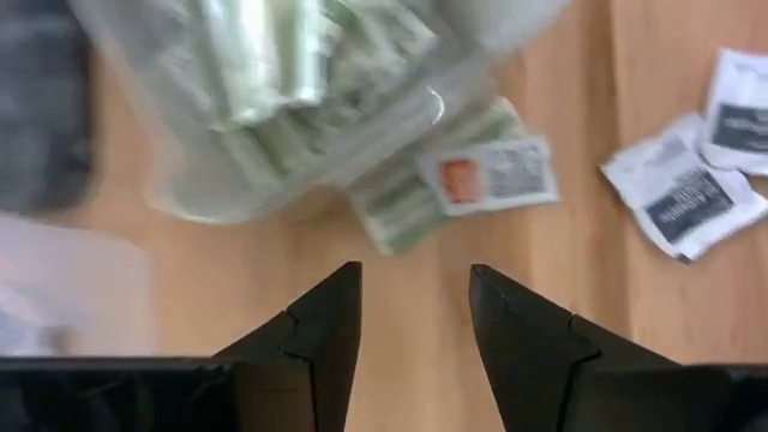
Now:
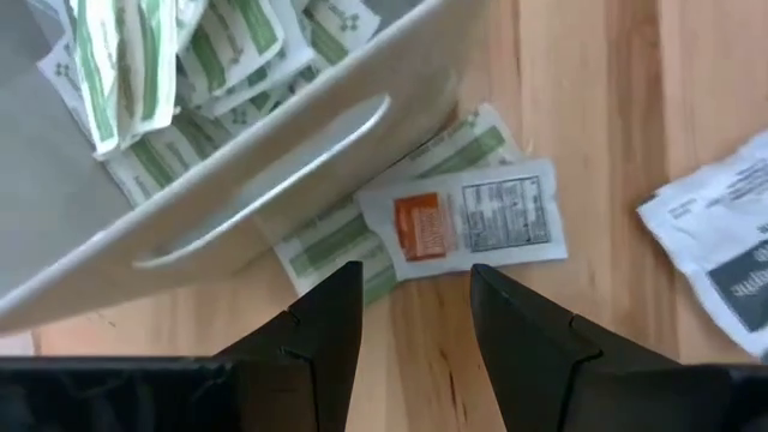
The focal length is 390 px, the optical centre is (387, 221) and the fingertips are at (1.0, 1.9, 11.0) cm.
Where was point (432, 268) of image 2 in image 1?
[468, 208]
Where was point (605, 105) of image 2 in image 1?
[580, 99]
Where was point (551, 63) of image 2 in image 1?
[545, 70]
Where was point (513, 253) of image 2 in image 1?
[521, 198]
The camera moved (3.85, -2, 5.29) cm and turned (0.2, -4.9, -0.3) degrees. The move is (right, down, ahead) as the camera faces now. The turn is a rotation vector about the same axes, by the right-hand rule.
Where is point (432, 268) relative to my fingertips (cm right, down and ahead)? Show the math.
Match in image 1: (468, 208)
Lens distortion: small
Corrected for the turn = (468, 208) rotated by (-0.2, 4.9, 0.3) degrees = (504, 210)
Shift in x = 504 - 432 = 72 px
Pixels from centre = 504 - 387 = 117 px
Depth = (focal length * move right - pixels from centre * move ahead) / shift = (390 * 3.85 - 117 * 5.29) / 72 = (1501.5 - 618.93) / 72 = 882.57 / 72 = 12.3 cm
Right of the camera = (x - centre x) * depth / focal length = (432 - 387) * 12.3 / 390 = 1.4 cm
Down from the camera = (y - centre y) * depth / focal length = (268 - 221) * 12.3 / 390 = 1.5 cm
Offset = (right, down, depth) - fingertips = (1.4, 1.5, 12.3) - (1.0, 1.9, 11.0) = (0.4, -0.4, 1.3) cm
Is that point where the fingertips would close? maybe
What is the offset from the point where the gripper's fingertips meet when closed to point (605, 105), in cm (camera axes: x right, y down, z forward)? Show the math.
Match in image 1: (580, 99)
Lens distortion: small
Corrected for the turn = (580, 99) rotated by (-0.2, 4.9, 0.3) degrees = (624, 96)
Shift in x = 624 - 605 = 19 px
Pixels from centre = 624 - 387 = 237 px
Depth = (focal length * move right - pixels from centre * move ahead) / shift = (390 * 3.85 - 237 * 5.29) / 19 = (1501.5 - 1253.73) / 19 = 247.77 / 19 = 13.0 cm
Right of the camera = (x - centre x) * depth / focal length = (605 - 387) * 13.0 / 390 = 7.3 cm
Down from the camera = (y - centre y) * depth / focal length = (105 - 221) * 13.0 / 390 = -3.9 cm
Offset = (right, down, depth) - fingertips = (7.3, -3.9, 13.0) - (1.0, 1.9, 11.0) = (6.3, -5.8, 2.0) cm
Is that point where the fingertips would close? no
